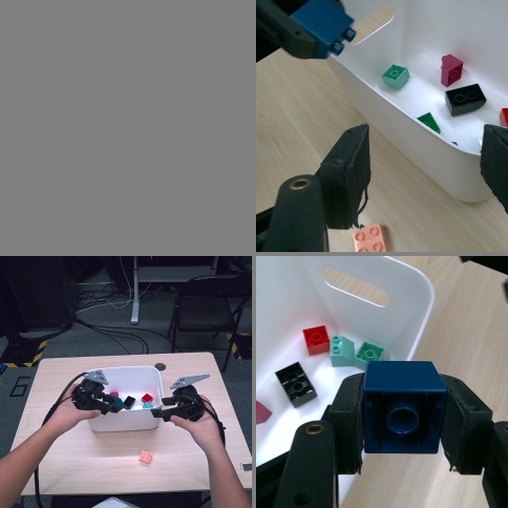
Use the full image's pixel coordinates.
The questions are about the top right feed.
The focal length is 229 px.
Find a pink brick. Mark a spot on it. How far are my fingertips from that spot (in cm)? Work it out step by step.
Where the fingertips would meet: at (423, 139), depth ≈ 11.2 cm
Pink brick: at (371, 239), depth ≈ 24.2 cm
Ahead = object depth − fingertip depth = 24.2 − 11.2 = 13.0 cm
Right of the fingertips ≈ -4.5 cm
Down from the fingertips ≈ 11.5 cm
Total distance = √(ahead² + right² + down²) = √(13.0² + (-4.5)² + 11.5²) = 17.9 cm
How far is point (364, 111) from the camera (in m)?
0.297
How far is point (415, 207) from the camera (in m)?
0.272
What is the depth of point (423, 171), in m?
0.294
